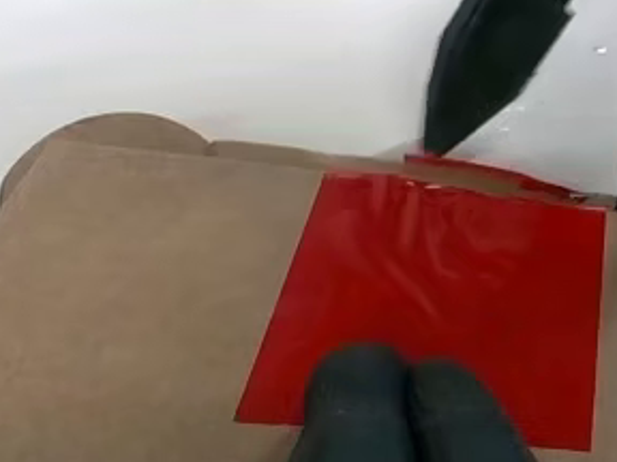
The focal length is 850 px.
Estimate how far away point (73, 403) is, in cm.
11.4
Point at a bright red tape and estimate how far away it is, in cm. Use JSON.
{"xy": [478, 281], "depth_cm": 12.5}
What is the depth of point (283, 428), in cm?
10.9
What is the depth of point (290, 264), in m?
0.128
